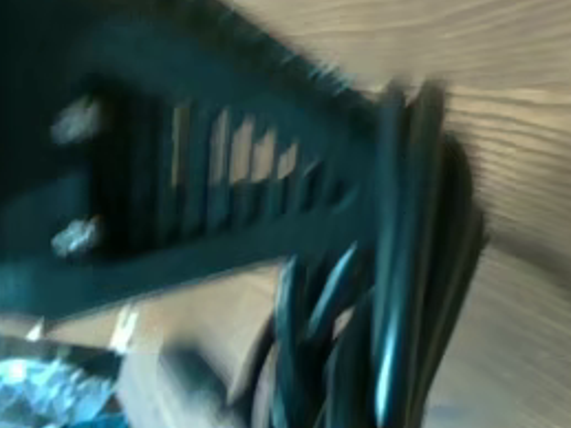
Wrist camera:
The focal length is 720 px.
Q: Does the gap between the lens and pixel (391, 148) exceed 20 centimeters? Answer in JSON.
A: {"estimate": false}
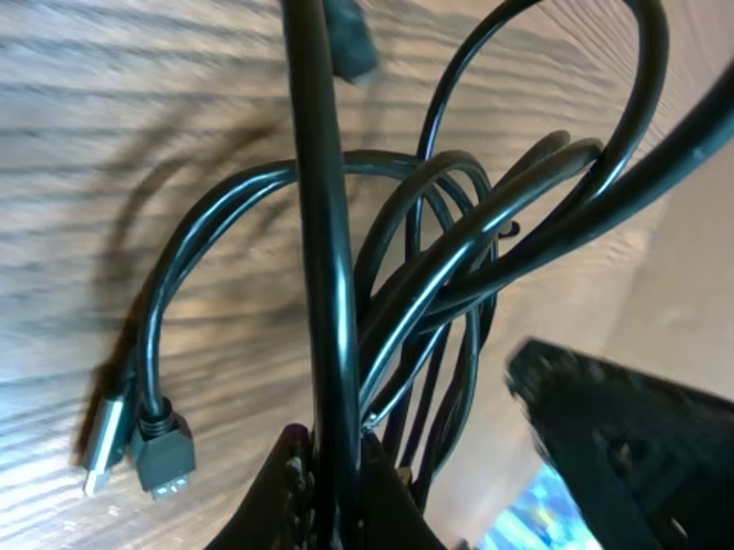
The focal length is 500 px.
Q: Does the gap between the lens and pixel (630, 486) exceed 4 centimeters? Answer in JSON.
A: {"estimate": true}
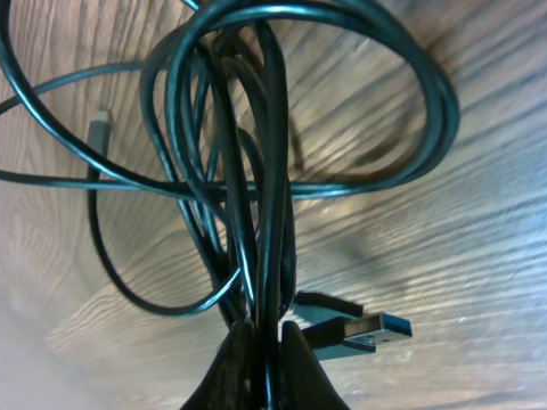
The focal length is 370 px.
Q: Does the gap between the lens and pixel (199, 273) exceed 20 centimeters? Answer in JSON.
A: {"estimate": true}
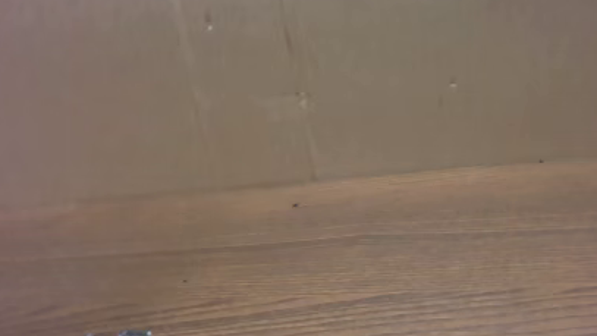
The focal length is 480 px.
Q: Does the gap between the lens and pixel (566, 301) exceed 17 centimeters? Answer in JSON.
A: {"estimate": true}
